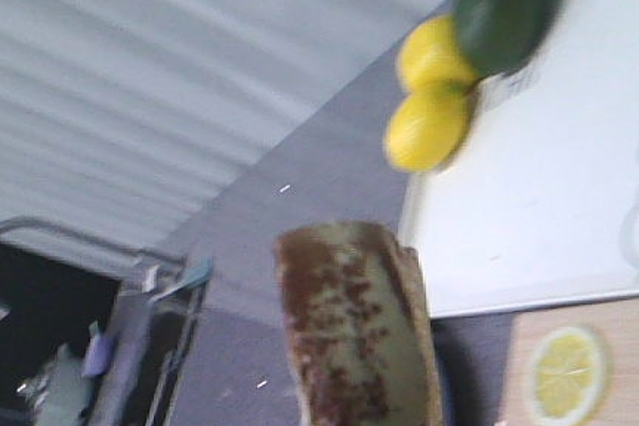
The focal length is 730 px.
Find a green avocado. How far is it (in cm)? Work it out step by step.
Pixel: (503, 5)
Opposite edges: (454, 18), (549, 18)
Size in the image = 549 - 454 = 95 px
True size: about 7.1 cm
Distance from the camera = focal length * true size / size in the image = 730 * 7.1 / 95 = 54.6 cm
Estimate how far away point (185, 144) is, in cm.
120.3
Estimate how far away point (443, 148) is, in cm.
59.4
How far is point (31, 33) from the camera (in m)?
0.975
